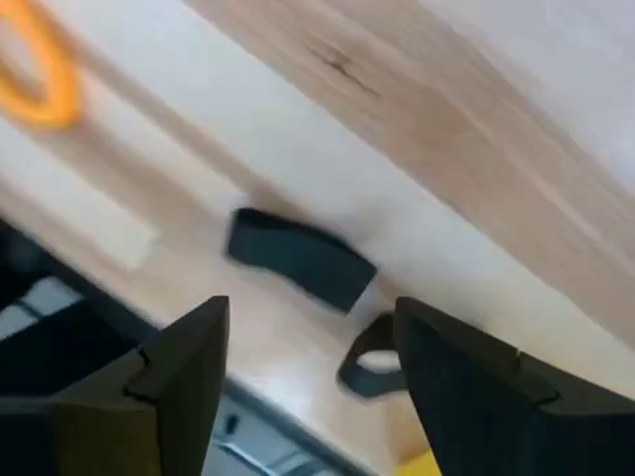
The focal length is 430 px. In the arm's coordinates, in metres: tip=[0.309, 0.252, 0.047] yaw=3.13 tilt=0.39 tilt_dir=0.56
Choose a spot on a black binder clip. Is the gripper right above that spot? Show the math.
Black binder clip: pixel (299, 258)
Where the gripper would land: (351, 213)
Error right in the picture ≈ -0.016 m
Error up in the picture ≈ -0.017 m
Picture right, in the arm's axes = (cos(yaw), sin(yaw)) = (cos(3.13), sin(3.13)) = (-1.000, 0.012)
Picture up, in the arm's axes = (-sin(yaw), cos(yaw)) = (-0.012, -1.000)
Move = error right × picture right + error up × picture up = -0.016 × (-1.000, 0.012) + (-0.017) × (-0.012, -1.000) = (0.016, 0.017) m
New position = tip + move = (0.309, 0.252) + (0.016, 0.017) = (0.325, 0.269) m
Distance to move = √(0.016² + 0.017²) = 0.023 m
Lined up (within 0.02 m)? 0.023 ≥ 0.02, so no
